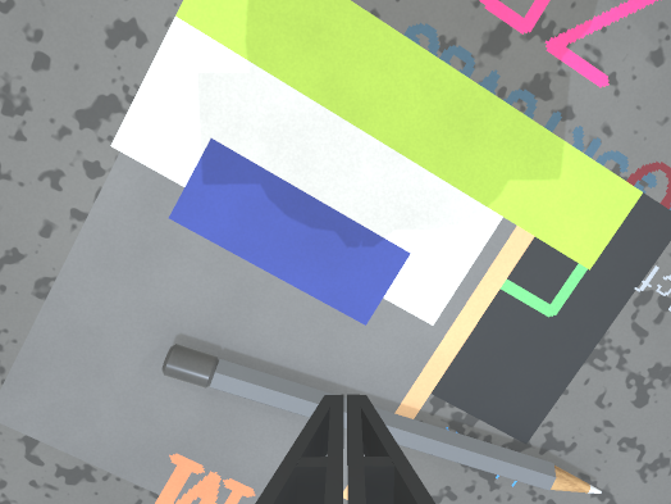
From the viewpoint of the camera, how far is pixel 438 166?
14.5 cm

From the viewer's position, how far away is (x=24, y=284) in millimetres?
149

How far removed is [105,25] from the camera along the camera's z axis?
13.6 centimetres

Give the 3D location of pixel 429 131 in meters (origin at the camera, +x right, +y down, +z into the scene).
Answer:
(0.025, -0.031, 0.143)

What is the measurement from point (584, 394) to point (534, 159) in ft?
0.236

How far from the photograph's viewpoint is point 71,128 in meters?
0.141

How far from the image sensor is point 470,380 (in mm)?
159

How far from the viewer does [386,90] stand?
0.141 metres

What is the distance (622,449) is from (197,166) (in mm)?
150

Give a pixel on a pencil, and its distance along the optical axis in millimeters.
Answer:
(398, 425), 154 millimeters

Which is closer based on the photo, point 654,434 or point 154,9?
point 154,9

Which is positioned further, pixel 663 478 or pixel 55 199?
pixel 663 478

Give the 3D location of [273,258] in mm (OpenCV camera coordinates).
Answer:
(-17, 2, 150)

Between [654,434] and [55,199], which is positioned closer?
[55,199]

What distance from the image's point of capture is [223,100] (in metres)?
0.140

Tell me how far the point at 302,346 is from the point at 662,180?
0.109 metres

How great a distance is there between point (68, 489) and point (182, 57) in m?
0.126

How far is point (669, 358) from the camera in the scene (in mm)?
159
